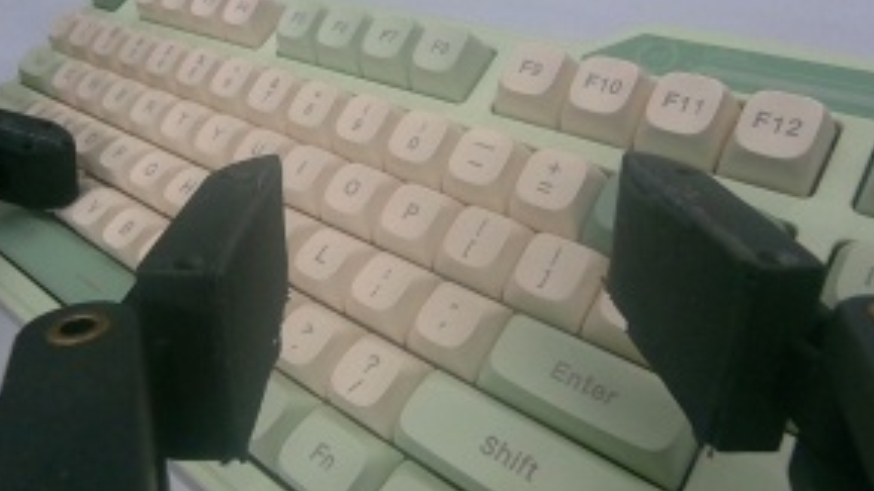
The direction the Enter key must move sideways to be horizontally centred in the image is left.
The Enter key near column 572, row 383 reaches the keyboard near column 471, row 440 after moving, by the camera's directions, 1.9 cm left, 1.1 cm down and 0.0 cm back.
